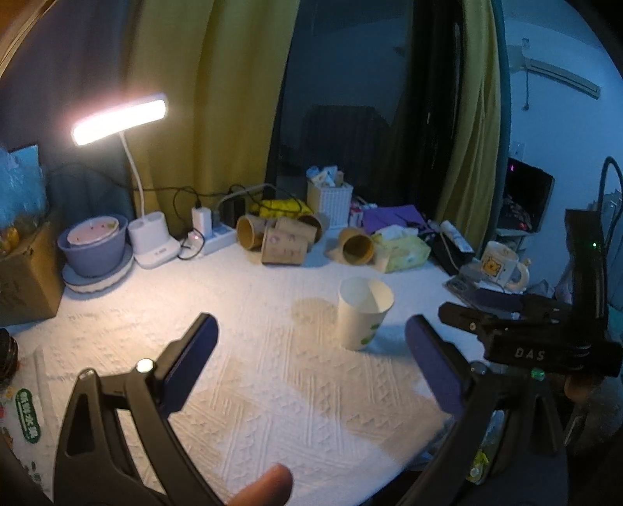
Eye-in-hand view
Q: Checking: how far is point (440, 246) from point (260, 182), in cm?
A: Roughly 48.3 cm
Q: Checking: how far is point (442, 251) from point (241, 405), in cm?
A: Roughly 53.1 cm
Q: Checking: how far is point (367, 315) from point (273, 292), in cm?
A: Roughly 18.6 cm
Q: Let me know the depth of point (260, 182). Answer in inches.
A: Roughly 22.7 in
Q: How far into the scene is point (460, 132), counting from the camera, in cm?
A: Roughly 85.2 cm
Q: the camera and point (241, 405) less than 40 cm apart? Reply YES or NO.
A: YES
